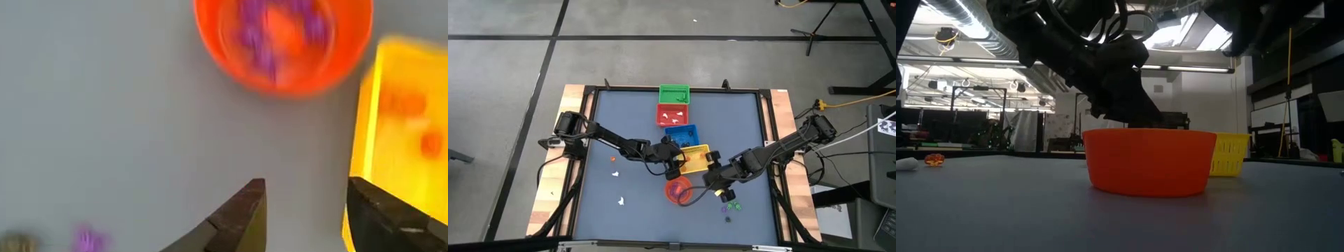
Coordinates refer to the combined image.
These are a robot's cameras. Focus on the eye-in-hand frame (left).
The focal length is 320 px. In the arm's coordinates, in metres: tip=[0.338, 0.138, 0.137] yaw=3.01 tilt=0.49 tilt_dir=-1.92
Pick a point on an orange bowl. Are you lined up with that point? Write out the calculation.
Orange bowl: pixel (283, 25)
Spot straight below the gripper: (267, 189)
Error right in the picture ≈ 0.011 m
Error up in the picture ≈ 0.125 m
Picture right, in the arm's axes = (cos(yaw), sin(yaw)) = (cos(3.01), sin(3.01)) = (-0.991, 0.131)
Picture up, in the arm's axes = (-sin(yaw), cos(yaw)) = (-0.131, -0.991)
Move = error right × picture right + error up × picture up = 0.011 × (-0.991, 0.131) + 0.125 × (-0.131, -0.991) = (-0.027, -0.122) m
Goal = tip + move = (0.338, 0.138) + (-0.027, -0.122) = (0.311, 0.016) m
Distance to move = √((-0.027)² + (-0.122)²) = 0.125 m
Lined up (within 0.02 m)? 0.125 ≥ 0.02, so no
